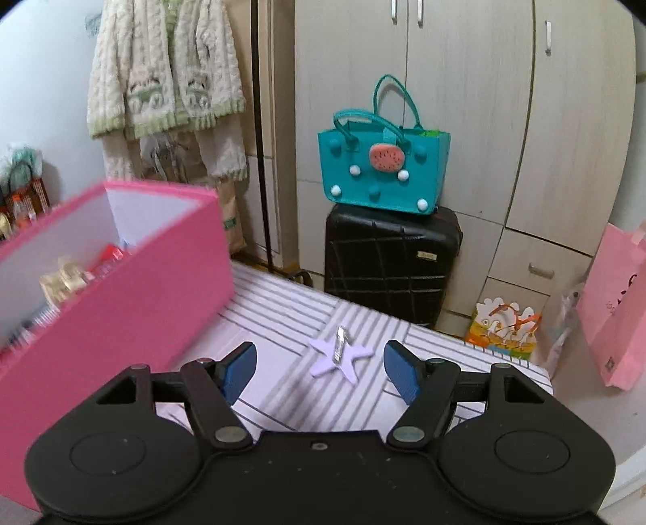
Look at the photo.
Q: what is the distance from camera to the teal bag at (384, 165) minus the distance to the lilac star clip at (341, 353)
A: roughly 414mm
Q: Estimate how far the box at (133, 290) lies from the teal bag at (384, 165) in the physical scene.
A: roughly 628mm
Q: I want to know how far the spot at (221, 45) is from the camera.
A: roughly 787mm
